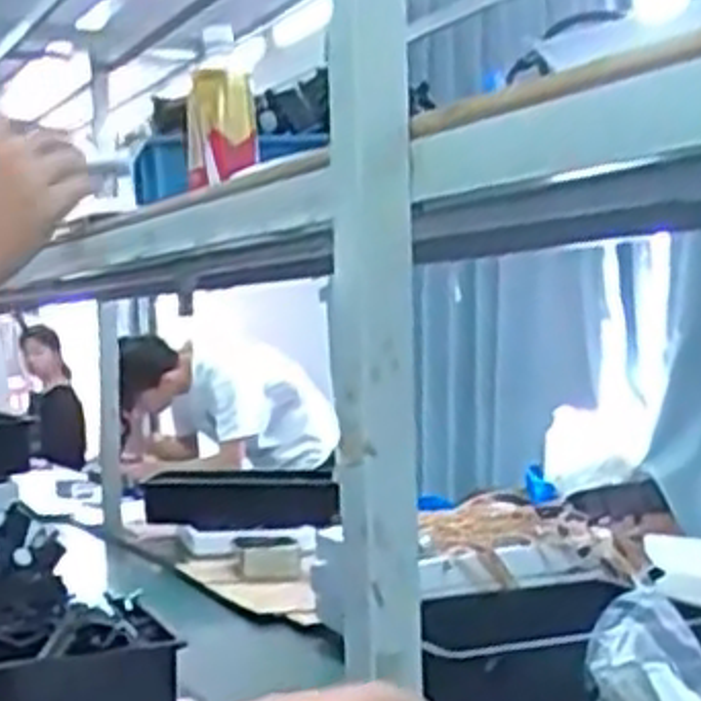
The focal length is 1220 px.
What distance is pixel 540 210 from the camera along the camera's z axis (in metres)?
1.031

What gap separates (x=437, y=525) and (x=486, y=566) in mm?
95

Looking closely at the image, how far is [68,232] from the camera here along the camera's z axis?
5.242 feet

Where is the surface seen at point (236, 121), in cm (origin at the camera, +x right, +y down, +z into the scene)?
(-13.3, -26.5, 143.0)

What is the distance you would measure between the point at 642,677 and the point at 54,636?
2.178ft

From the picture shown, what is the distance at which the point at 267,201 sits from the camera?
1089mm

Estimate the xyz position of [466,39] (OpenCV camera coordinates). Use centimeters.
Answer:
(13.6, -36.6, 147.8)

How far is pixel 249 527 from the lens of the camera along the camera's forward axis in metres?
2.564

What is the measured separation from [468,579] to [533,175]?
0.867 meters

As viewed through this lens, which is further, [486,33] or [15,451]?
[15,451]

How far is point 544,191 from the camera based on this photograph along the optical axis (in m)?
0.988

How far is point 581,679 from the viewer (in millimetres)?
1383

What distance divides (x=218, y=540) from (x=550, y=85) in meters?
2.027

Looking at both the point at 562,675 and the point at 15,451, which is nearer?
the point at 562,675

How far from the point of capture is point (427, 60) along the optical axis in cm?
148.1

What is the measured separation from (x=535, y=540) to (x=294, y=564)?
0.601m

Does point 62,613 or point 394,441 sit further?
point 62,613

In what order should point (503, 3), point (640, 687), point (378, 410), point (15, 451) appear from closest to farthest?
1. point (378, 410)
2. point (640, 687)
3. point (503, 3)
4. point (15, 451)

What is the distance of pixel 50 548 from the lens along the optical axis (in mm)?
1861

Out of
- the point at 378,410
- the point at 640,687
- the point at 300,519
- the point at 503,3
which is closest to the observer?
the point at 378,410

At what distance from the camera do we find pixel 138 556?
283.9 cm

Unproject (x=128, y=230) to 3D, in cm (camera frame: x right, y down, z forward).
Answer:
(-26.3, -14.1, 143.8)

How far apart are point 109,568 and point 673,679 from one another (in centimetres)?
181.7
